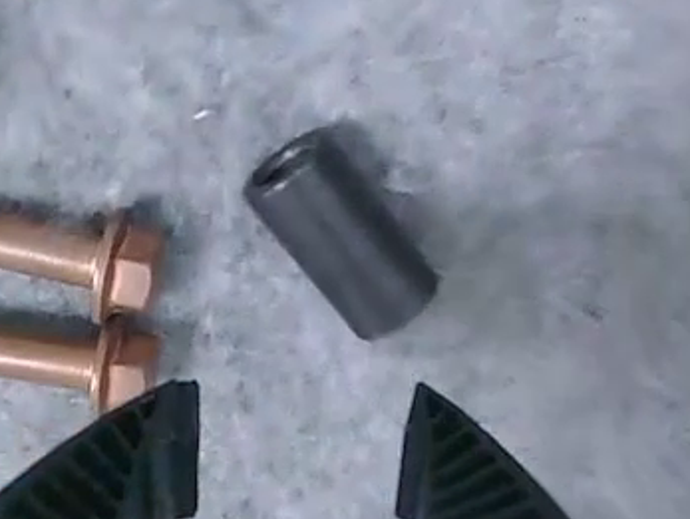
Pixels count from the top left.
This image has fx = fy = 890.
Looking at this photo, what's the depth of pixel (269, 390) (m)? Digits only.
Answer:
0.177
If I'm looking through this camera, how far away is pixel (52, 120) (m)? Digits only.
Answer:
0.152
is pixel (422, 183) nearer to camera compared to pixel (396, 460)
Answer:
yes
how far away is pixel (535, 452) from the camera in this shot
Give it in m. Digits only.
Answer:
0.187
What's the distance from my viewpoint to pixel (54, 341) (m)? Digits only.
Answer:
0.159
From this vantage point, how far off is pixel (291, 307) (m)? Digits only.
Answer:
0.169
